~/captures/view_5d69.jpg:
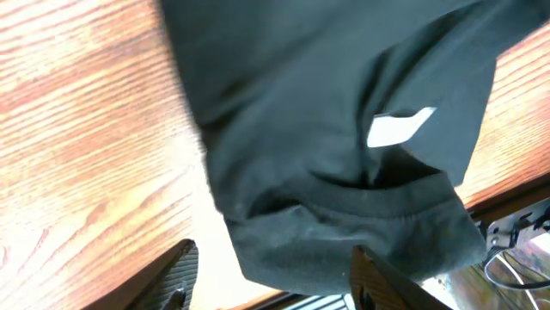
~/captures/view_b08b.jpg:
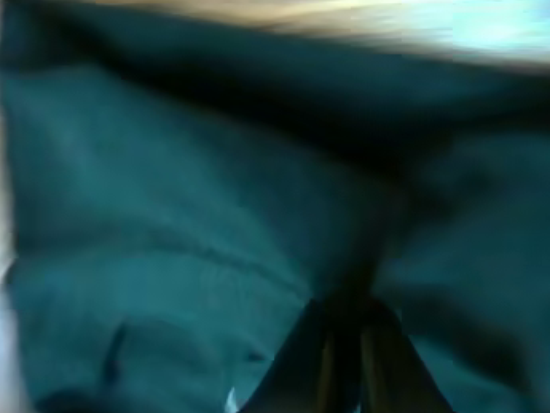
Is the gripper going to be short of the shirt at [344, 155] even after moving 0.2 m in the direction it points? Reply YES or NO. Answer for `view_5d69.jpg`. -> NO
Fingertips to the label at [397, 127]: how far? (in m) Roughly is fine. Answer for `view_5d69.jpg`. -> 0.17 m
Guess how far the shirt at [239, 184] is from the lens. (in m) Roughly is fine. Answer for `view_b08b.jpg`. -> 0.18 m
